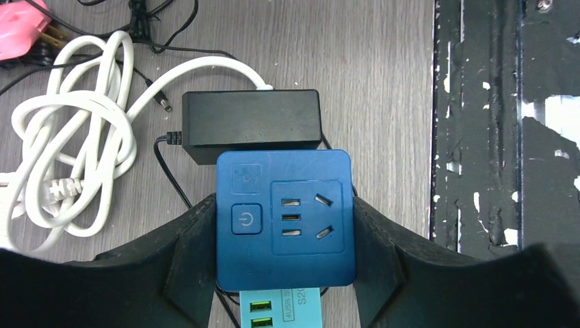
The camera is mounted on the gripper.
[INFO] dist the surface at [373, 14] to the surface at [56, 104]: 24.7 cm
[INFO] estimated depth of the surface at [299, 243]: 12.4 cm
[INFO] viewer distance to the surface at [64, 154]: 23.8 cm
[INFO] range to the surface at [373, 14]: 23.8 cm
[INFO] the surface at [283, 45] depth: 24.3 cm
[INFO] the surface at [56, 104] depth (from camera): 20.4 cm
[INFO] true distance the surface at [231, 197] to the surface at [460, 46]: 21.7 cm
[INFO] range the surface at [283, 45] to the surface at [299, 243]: 17.8 cm
